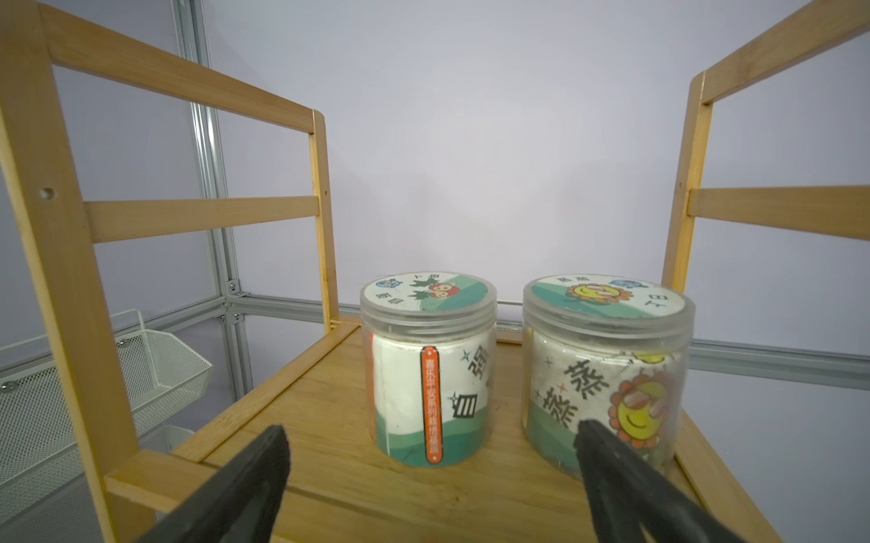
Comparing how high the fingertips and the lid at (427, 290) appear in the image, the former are lower.
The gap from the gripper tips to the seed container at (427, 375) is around 6.3 centimeters.
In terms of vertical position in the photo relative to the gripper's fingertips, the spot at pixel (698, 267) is further up.
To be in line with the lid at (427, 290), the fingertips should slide 0.3 centimeters left.
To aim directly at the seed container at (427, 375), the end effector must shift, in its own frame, down.
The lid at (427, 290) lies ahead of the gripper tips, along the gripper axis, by 9.6 centimeters.
